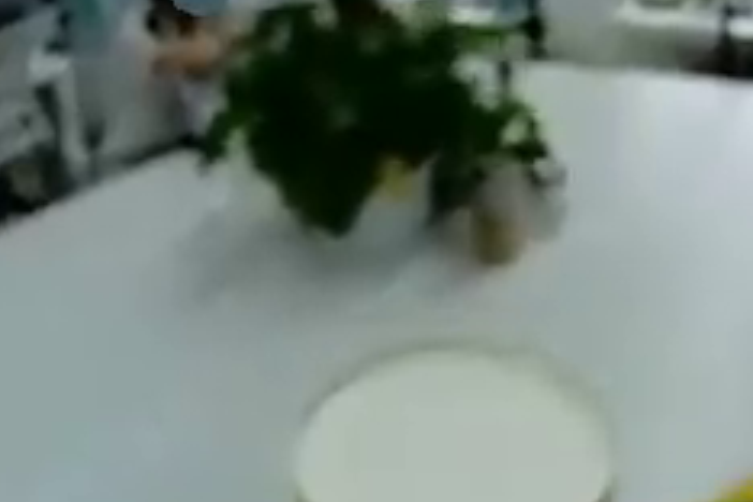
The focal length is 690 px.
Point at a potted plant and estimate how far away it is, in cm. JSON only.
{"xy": [362, 104], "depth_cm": 69.3}
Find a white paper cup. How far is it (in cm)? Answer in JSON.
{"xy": [455, 464], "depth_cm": 9.6}
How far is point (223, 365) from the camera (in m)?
0.636
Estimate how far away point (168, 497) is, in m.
0.470
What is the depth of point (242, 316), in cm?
71.6
